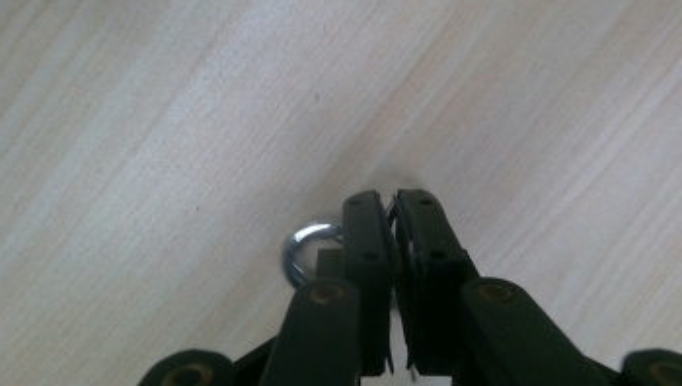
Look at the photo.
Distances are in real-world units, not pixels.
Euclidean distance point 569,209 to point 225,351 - 11.2 centimeters
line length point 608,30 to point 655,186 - 5.0 centimeters
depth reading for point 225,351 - 12.4 centimeters
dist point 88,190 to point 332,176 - 6.6 centimeters
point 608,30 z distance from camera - 12.2 centimeters
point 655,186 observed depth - 12.9 centimeters
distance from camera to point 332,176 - 12.0 centimeters
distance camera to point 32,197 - 11.3 centimeters
